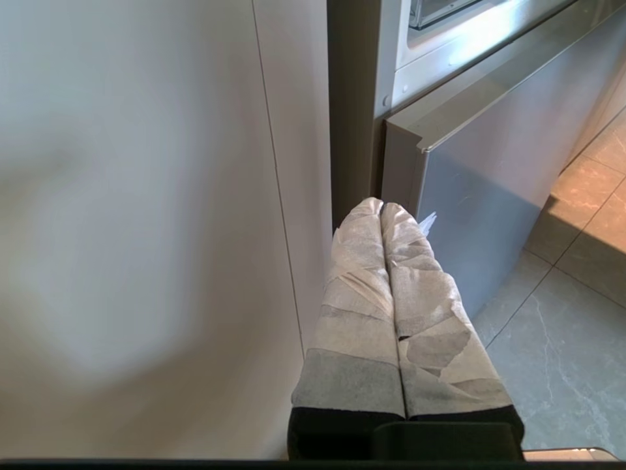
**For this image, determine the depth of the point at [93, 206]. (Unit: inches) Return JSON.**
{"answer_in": 10.8}

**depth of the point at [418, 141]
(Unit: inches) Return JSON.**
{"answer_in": 15.0}

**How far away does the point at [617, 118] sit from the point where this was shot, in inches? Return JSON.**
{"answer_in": 68.7}

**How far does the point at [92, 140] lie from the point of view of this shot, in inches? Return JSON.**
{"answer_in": 9.9}

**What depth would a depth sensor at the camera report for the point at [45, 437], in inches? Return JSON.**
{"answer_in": 13.9}

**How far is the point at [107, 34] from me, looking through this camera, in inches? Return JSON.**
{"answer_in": 8.9}

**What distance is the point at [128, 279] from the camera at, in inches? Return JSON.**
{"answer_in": 12.9}

